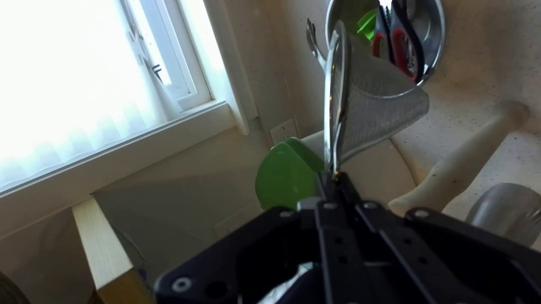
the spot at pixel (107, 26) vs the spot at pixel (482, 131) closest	the spot at pixel (482, 131)
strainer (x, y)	(376, 110)
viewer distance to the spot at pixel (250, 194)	78.6 centimetres
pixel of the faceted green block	no faceted green block visible
